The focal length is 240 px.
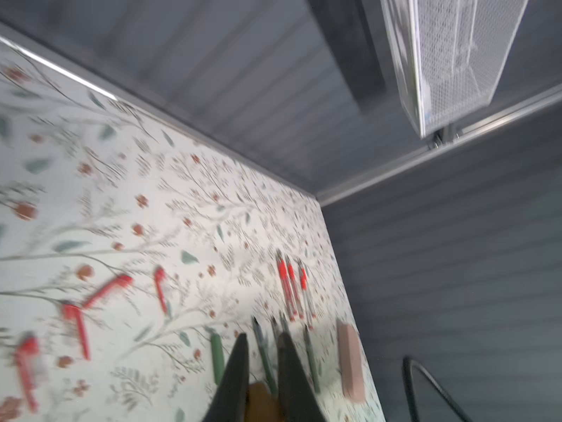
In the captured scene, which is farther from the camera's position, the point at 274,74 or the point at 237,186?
the point at 237,186

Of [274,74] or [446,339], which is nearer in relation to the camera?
[274,74]

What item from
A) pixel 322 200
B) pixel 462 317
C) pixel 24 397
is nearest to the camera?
pixel 24 397

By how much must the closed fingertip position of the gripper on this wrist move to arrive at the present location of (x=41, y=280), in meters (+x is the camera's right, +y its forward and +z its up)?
(-0.208, 0.099, -0.008)

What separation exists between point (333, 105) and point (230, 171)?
0.873 feet

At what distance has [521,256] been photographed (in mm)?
693

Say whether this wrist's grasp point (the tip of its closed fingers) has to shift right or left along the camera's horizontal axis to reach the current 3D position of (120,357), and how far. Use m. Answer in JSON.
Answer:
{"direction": "left", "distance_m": 0.156}

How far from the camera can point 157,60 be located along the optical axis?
342 mm

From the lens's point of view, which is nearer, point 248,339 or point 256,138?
point 248,339

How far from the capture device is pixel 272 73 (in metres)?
0.419

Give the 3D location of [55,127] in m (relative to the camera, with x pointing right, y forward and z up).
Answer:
(-0.253, 0.243, 0.087)

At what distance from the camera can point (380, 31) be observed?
407mm

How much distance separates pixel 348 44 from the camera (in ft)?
1.349

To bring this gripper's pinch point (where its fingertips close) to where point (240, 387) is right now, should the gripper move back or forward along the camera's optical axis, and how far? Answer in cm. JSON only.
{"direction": "back", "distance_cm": 2.8}

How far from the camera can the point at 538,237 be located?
0.683m

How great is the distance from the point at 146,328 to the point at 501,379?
891 millimetres

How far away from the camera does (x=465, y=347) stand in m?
0.719

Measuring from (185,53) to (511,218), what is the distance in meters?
0.898

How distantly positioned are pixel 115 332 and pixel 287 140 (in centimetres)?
50.9

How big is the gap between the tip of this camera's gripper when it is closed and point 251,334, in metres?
0.336

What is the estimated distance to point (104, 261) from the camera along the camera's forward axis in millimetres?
243

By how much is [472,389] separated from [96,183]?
0.992 metres

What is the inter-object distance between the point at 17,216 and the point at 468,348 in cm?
99.4

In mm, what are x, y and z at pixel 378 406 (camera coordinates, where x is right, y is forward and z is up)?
(288, 735, -547)

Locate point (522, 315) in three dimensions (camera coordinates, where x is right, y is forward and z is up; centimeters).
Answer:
(62.7, 67.4, -25.5)

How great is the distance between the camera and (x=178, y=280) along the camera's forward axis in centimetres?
31.2

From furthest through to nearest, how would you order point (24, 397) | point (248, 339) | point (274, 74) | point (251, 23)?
point (274, 74) > point (248, 339) > point (251, 23) > point (24, 397)
